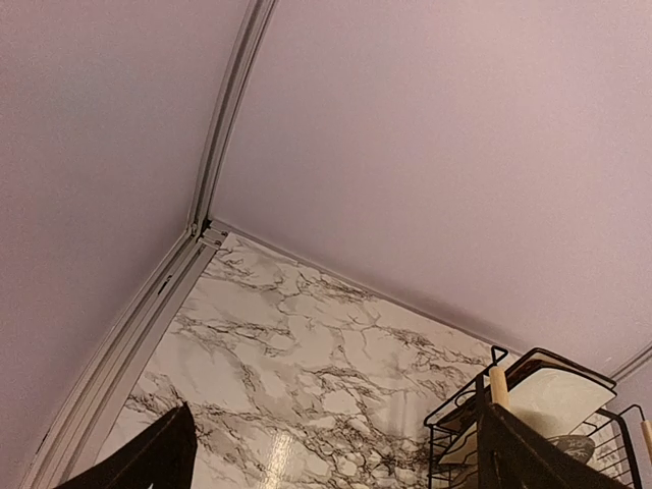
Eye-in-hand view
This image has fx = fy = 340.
Could you check which is nearer to the camera, point [338, 383] or point [501, 377]?
point [501, 377]
Answer this for the image: point [485, 15] closer to the camera than point [43, 255]?
No.
If I'm looking through this camera, how far away is point [54, 114] in mm?
166
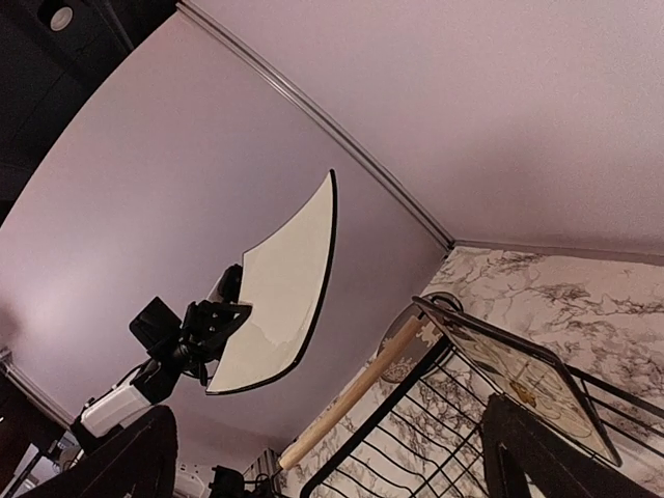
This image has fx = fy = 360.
Could you check which is nearer to the camera, point [145, 470] or point [430, 97]?
point [145, 470]
Answer this for the image: point [313, 177] closer to the camera than point [560, 433]?
No.
If I'm looking through this camera, how far away is point [198, 273] in mm?
792
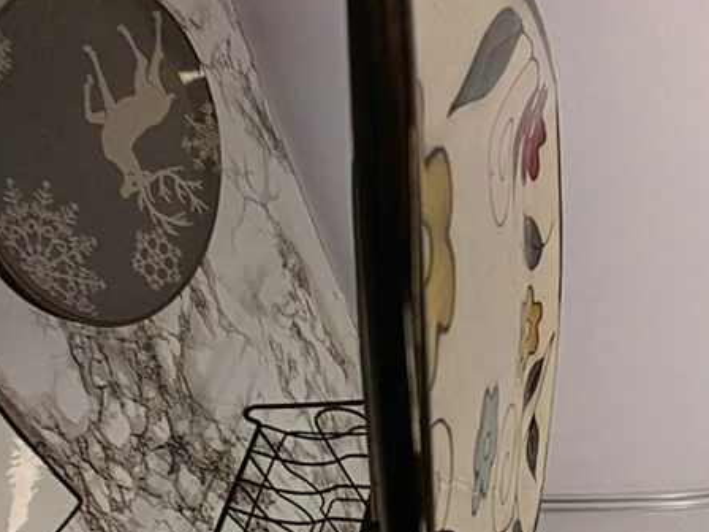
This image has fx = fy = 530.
Could you check which is nearer to the camera, point [217, 505] or point [244, 376]?
point [217, 505]
Answer this for the image: point [676, 350] closer to the camera than point [279, 350]?
No.
If I'm looking through this camera, how far away is point [140, 129] in mm?
327
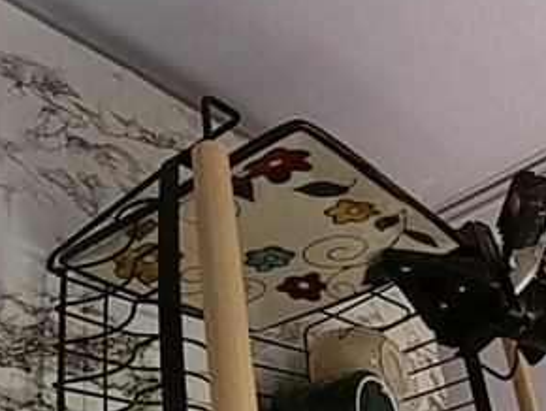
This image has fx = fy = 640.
Could you check which is nearer to the camera, point [433, 308] or point [309, 163]?
point [309, 163]
Answer this for the image: point [356, 293] closer to the camera than point [125, 281]?
No.
If I'm looking through this camera, how far away is point [81, 180] in mm?
508
